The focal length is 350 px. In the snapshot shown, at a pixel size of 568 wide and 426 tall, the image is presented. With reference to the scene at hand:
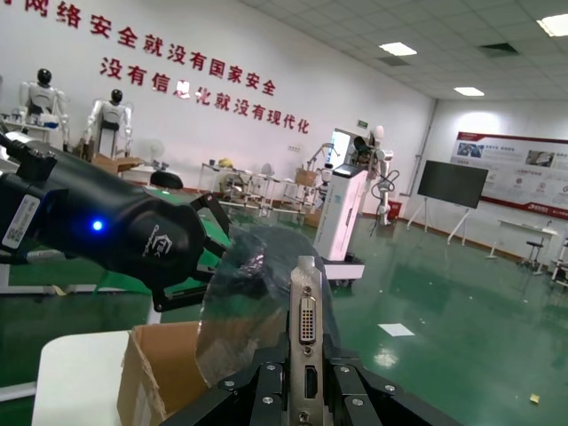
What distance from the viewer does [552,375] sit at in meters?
2.547

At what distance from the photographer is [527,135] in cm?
613.0

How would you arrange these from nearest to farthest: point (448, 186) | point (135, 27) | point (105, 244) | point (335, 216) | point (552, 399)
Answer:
point (105, 244) < point (552, 399) < point (335, 216) < point (135, 27) < point (448, 186)

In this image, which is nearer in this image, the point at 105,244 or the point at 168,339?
the point at 105,244

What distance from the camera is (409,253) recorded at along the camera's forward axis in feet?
17.603

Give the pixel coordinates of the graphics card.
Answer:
(307,319)

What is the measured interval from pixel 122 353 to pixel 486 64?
249.50 inches

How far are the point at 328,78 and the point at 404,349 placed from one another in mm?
5109

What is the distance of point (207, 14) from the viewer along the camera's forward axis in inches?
198.26

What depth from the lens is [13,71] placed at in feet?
13.914

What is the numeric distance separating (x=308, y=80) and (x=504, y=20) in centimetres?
295.1

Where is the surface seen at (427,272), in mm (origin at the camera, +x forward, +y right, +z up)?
(4543, 1854, -743)

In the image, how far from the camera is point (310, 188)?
234.31 inches

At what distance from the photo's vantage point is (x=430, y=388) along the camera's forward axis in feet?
6.761

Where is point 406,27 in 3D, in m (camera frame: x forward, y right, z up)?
(4.844, 1.701, 2.635)

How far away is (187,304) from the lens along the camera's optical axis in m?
0.313

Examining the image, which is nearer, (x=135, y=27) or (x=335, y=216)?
(x=335, y=216)

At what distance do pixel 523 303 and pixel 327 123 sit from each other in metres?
4.181
